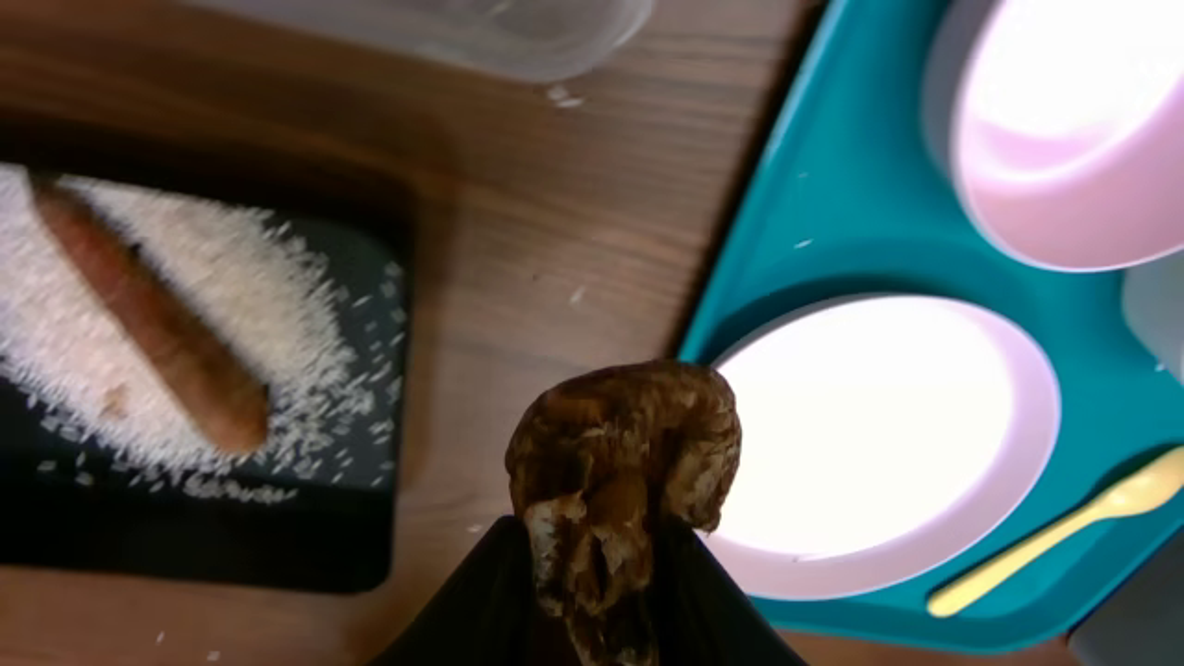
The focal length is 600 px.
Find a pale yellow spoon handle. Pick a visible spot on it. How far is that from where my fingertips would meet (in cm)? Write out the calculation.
Where the fingertips would meet: at (587, 547), depth ≈ 9.5 cm
Pale yellow spoon handle: at (992, 572), depth ≈ 34.7 cm
Ahead = object depth - fingertip depth = 34.7 - 9.5 = 25.2 cm
Right of the fingertips ≈ 23.4 cm
Down from the fingertips ≈ 10.5 cm
Total distance = √(ahead² + right² + down²) = √(25.2² + 23.4² + 10.5²) = 36.0 cm
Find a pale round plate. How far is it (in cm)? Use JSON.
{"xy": [898, 394], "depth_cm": 28.0}
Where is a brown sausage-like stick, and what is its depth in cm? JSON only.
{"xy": [219, 394], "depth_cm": 23.9}
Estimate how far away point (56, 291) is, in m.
0.23
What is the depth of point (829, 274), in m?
0.25
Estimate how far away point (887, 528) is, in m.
0.33
